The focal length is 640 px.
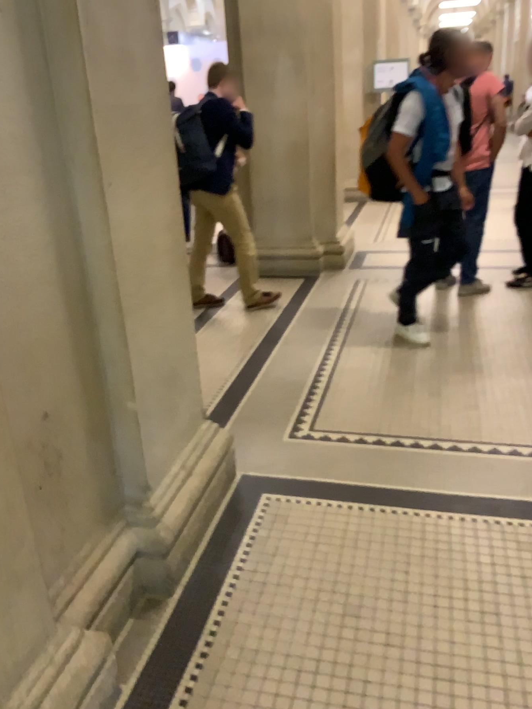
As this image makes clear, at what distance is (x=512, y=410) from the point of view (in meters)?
3.07

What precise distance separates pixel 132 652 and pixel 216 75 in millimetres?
3804

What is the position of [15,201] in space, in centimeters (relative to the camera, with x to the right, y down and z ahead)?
(-58, -35, 148)

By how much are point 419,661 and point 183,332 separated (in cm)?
127

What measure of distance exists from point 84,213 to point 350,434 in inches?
66.3

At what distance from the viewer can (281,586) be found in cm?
206

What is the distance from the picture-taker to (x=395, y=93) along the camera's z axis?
11.6 feet

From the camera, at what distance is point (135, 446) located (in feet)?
6.58

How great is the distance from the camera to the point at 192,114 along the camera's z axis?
4.24 metres

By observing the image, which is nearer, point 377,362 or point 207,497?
point 207,497

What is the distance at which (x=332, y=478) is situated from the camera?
8.63 ft

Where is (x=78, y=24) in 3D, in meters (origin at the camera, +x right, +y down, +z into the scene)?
(-0.46, -0.81, 1.56)

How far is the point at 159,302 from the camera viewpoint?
82.0 inches

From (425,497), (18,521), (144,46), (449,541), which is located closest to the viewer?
(18,521)

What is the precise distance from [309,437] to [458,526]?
0.85m

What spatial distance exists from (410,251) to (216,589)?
2.47 meters

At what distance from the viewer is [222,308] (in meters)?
4.79

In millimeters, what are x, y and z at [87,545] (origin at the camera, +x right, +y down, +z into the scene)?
(-515, 549, 1856)

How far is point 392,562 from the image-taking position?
7.02 feet

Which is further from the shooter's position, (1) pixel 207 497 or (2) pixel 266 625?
(1) pixel 207 497

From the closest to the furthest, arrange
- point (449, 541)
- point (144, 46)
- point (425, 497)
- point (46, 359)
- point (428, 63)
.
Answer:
point (46, 359), point (144, 46), point (449, 541), point (425, 497), point (428, 63)

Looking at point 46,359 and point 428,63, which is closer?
point 46,359

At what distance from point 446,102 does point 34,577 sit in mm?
3284
